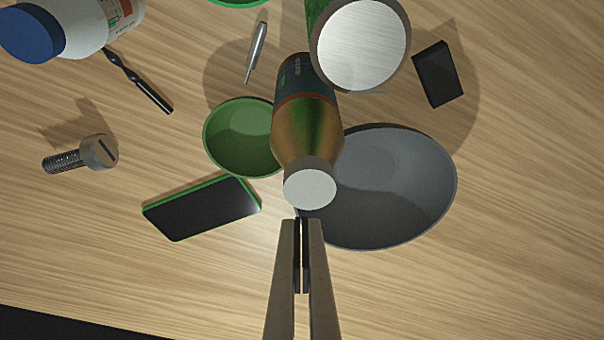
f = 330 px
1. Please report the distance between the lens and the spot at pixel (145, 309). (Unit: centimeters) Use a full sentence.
The estimated depth of the spot at pixel (145, 309) from the camera is 55 centimeters.
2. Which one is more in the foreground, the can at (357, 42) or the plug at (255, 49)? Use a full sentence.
Looking at the can at (357, 42) and the plug at (255, 49), what sits nearer the lens is the can.
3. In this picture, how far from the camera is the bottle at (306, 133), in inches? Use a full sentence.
Along the camera's viewing axis, the bottle at (306, 133) is 8 inches out.
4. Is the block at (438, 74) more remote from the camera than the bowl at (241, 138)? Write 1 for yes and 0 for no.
0
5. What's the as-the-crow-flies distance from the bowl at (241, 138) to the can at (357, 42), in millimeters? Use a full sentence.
The real-world distance between the bowl at (241, 138) and the can at (357, 42) is approximately 209 millimeters.
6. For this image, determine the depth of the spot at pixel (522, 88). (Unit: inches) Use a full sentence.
From the viewpoint of this photo, the spot at pixel (522, 88) is 13 inches away.
